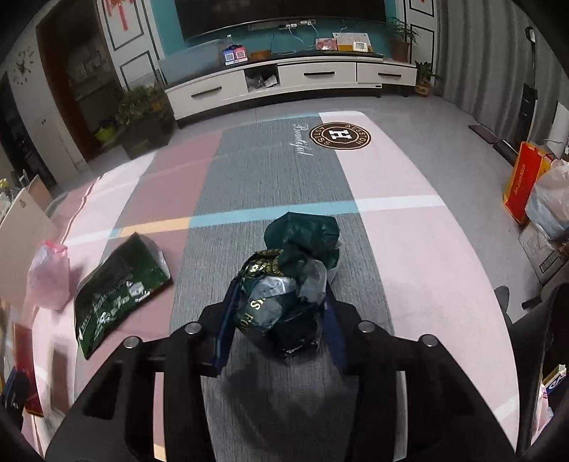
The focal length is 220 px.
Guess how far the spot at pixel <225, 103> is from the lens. 1395 millimetres
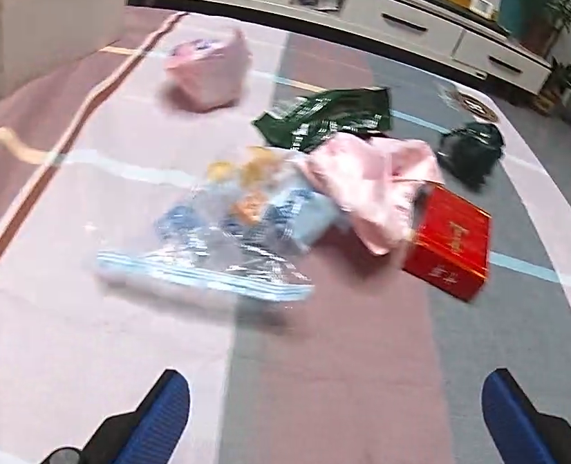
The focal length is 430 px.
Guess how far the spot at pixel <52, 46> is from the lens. 341 millimetres
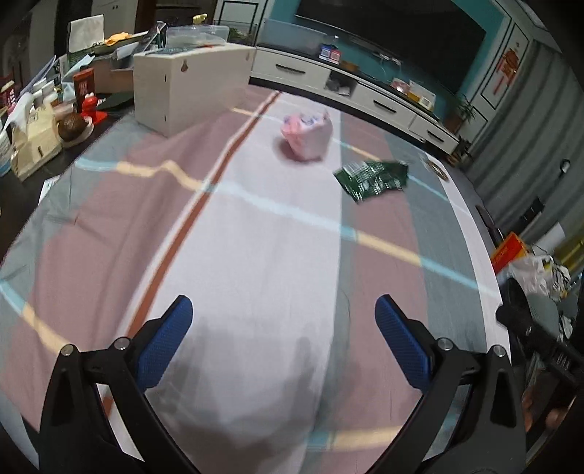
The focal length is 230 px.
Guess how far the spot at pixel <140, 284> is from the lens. 150 millimetres
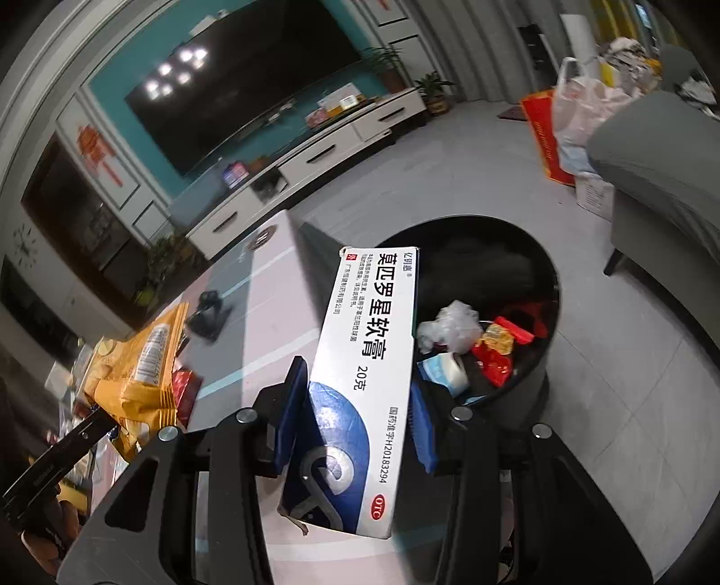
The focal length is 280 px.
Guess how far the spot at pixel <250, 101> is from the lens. 1596 millimetres
